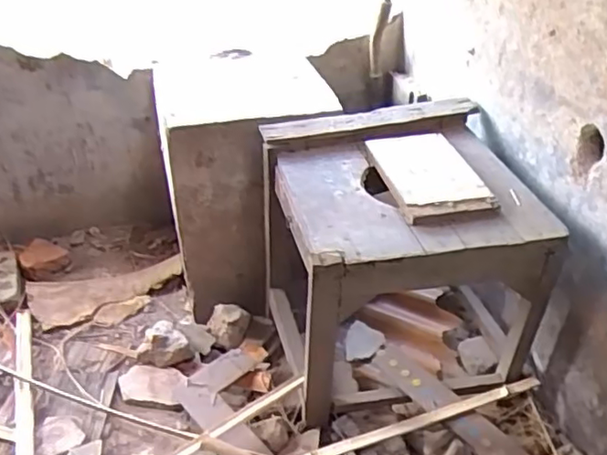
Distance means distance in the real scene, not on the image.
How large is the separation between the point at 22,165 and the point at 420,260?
3.745ft

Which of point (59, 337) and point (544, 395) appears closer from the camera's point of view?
point (544, 395)

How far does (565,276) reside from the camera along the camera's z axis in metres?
1.081

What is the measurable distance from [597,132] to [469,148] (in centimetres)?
25.6

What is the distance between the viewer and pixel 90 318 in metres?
1.406

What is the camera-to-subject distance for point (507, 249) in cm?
95.3

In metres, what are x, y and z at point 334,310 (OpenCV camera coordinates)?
(0.049, 0.132, 0.988)

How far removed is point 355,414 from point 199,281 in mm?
456

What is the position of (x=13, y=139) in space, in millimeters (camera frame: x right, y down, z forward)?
(-731, -222, 1563)

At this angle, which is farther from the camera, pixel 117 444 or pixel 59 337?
pixel 59 337

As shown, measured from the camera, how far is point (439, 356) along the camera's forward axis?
133.5 cm

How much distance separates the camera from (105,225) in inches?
64.87

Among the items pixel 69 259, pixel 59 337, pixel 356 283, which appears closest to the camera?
pixel 356 283

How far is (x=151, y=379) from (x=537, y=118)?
88.1cm

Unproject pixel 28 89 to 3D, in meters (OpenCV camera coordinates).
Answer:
(-0.663, -0.332, 1.499)

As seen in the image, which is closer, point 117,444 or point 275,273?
point 117,444

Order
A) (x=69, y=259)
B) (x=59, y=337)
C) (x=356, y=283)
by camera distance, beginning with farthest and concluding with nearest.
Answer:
(x=69, y=259) > (x=59, y=337) > (x=356, y=283)

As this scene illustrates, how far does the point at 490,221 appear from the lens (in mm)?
1000

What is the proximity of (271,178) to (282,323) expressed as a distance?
1.096ft

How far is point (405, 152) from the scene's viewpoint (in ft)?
3.752

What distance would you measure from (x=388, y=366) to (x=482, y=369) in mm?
206

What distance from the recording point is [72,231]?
5.369 feet

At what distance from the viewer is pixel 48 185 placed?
162.7 centimetres
